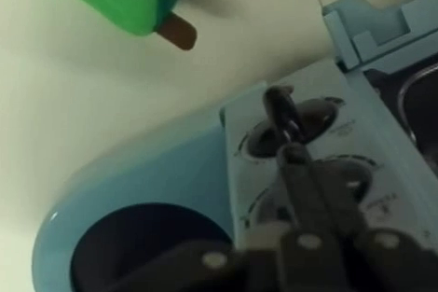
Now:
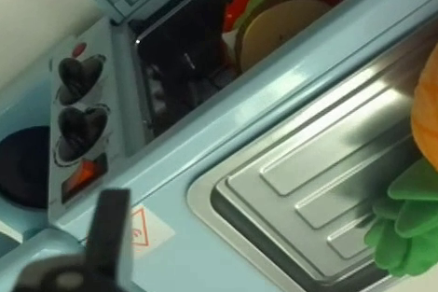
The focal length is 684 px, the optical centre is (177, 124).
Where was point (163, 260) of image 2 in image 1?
out of view
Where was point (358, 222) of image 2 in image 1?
out of view
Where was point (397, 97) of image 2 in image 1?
out of view
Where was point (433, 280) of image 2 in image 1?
out of view
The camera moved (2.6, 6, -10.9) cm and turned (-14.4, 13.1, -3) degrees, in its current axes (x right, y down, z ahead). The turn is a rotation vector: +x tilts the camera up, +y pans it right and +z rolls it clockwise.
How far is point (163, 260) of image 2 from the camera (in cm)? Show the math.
In image 1: out of view, so can't triangulate
Depth by eye: about 36.9 cm
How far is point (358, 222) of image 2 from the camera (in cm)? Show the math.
In image 1: out of view, so can't triangulate
Depth by eye: about 36.8 cm
